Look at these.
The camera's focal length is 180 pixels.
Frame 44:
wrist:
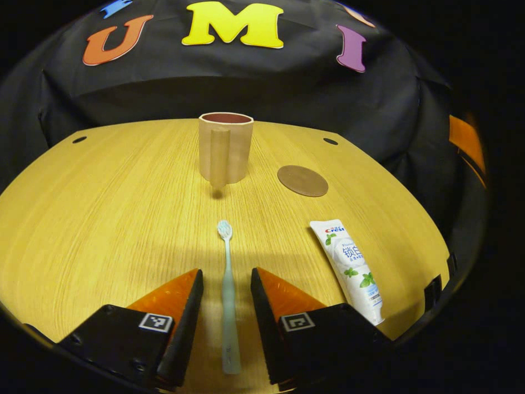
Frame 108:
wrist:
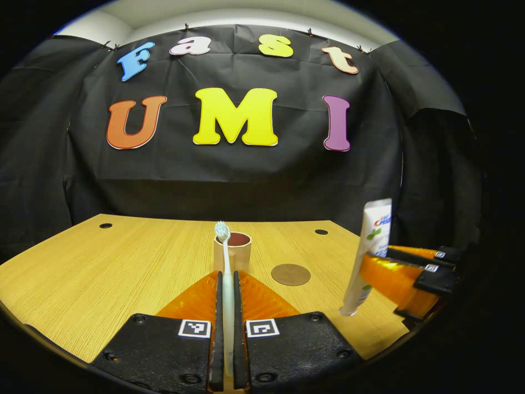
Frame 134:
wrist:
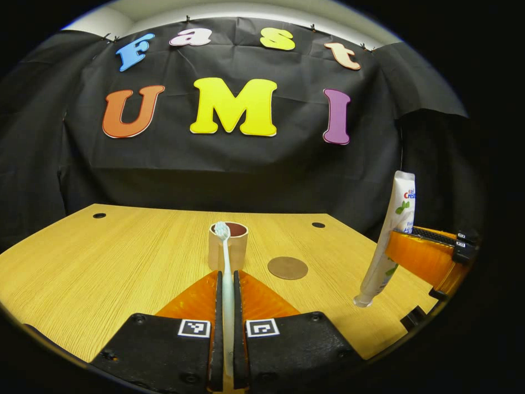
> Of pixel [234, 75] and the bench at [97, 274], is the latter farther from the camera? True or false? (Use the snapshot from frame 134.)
false
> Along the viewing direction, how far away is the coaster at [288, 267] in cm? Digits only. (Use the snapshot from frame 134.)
35.3
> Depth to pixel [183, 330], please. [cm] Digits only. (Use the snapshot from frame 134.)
5.1
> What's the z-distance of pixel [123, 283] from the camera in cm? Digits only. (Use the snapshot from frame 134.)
19.8
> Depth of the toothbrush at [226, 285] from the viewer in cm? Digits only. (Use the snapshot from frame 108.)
12.2
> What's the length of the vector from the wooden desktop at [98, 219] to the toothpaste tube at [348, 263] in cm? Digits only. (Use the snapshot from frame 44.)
28.6
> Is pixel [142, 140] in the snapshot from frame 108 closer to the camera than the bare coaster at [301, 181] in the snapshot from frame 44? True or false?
false
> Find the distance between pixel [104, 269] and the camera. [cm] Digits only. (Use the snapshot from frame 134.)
20.8
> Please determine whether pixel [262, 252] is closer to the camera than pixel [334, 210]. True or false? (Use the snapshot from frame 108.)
true
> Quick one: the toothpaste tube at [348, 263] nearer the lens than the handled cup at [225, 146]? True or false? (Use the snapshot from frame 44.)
true
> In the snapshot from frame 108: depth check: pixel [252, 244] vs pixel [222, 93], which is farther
pixel [222, 93]
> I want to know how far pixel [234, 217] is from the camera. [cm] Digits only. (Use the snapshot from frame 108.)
71.1
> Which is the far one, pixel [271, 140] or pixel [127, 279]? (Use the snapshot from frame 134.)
pixel [271, 140]
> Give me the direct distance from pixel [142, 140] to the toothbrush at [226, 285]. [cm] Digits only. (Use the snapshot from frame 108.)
71.2
